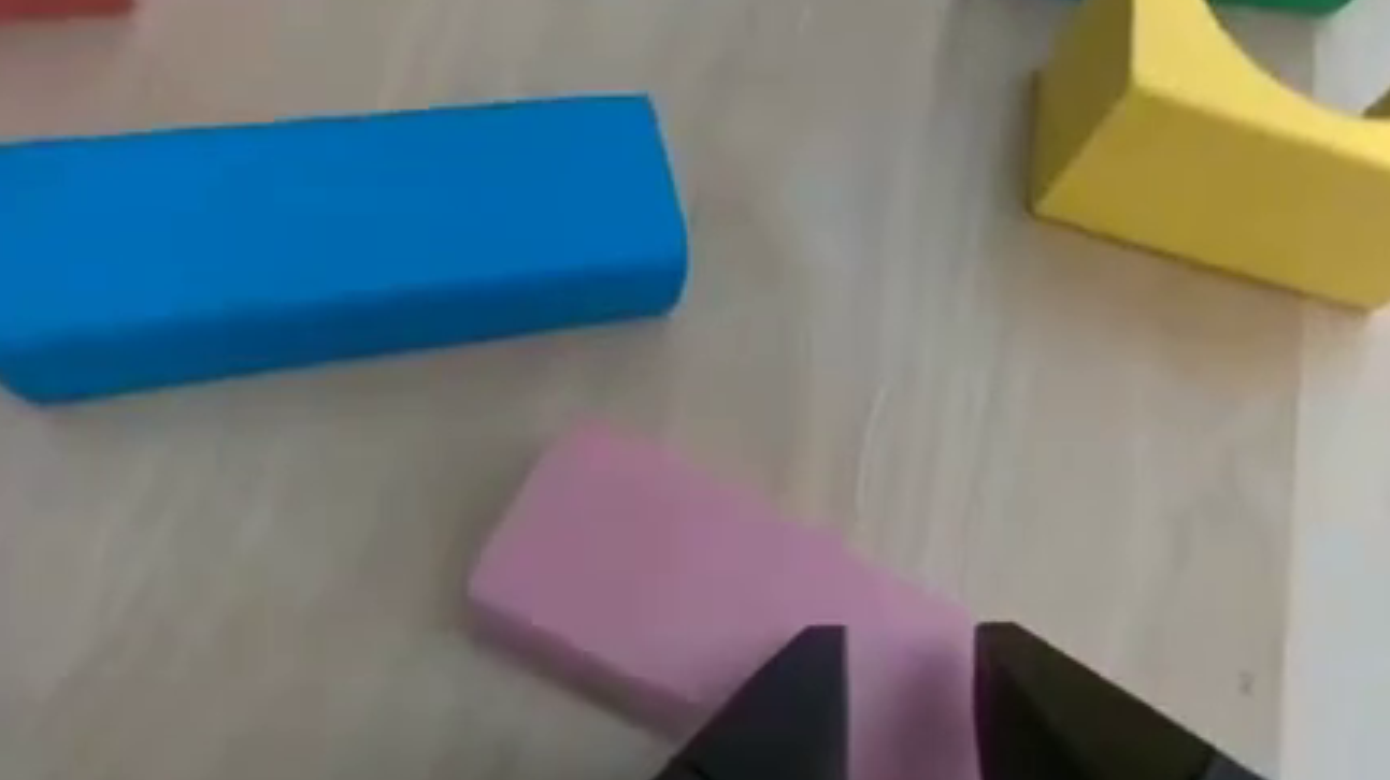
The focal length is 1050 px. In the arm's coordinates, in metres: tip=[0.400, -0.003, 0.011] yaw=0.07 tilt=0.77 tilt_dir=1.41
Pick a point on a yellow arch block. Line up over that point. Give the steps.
Yellow arch block: at (1275, 127)
Spot straight below the gripper: (867, 686)
Gap right in the picture: about 0.049 m
Gap up in the picture: about 0.069 m
Picture right, in the arm's axes = (cos(yaw), sin(yaw)) = (cos(0.07), sin(0.07)) = (0.998, 0.070)
Picture up, in the arm's axes = (-sin(yaw), cos(yaw)) = (-0.070, 0.998)
Move = gap right * picture right + gap up * picture up = 0.049 * (0.998, 0.070) + 0.069 * (-0.070, 0.998) = (0.044, 0.072) m
Target = tip + move = (0.400, -0.003) + (0.044, 0.072) = (0.444, 0.069) m
Length of the move = sqrt(0.044^2 + 0.072^2) = 0.084 m
Lined up to begin with (within 0.02 m)? 0.084 >= 0.02, so no
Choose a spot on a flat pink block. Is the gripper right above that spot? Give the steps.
Flat pink block: at (695, 620)
Spot straight below the gripper: (867, 686)
Gap right in the picture: about -0.020 m
Gap up in the picture: about 0.006 m
Picture right, in the arm's axes = (cos(yaw), sin(yaw)) = (cos(0.07), sin(0.07)) = (0.998, 0.070)
Picture up, in the arm's axes = (-sin(yaw), cos(yaw)) = (-0.070, 0.998)
Move = gap right * picture right + gap up * picture up = -0.020 * (0.998, 0.070) + 0.006 * (-0.070, 0.998) = (-0.020, 0.005) m
Target = tip + move = (0.400, -0.003) + (-0.020, 0.005) = (0.380, 0.002) m
Length of the move = sqrt((-0.020)^2 + 0.005^2) = 0.021 m
Lined up (within 0.02 m)? 0.021 >= 0.02, so no
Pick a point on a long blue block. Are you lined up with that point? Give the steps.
Long blue block: at (314, 236)
Spot straight below the gripper: (867, 686)
Gap right in the picture: about -0.064 m
Gap up in the picture: about 0.044 m
Picture right, in the arm's axes = (cos(yaw), sin(yaw)) = (cos(0.07), sin(0.07)) = (0.998, 0.070)
Picture up, in the arm's axes = (-sin(yaw), cos(yaw)) = (-0.070, 0.998)
Move = gap right * picture right + gap up * picture up = -0.064 * (0.998, 0.070) + 0.044 * (-0.070, 0.998) = (-0.067, 0.039) m
Target = tip + move = (0.400, -0.003) + (-0.067, 0.039) = (0.333, 0.036) m
Length of the move = sqrt((-0.067)^2 + 0.039^2) = 0.078 m
Lined up (within 0.02 m)? 0.078 >= 0.02, so no
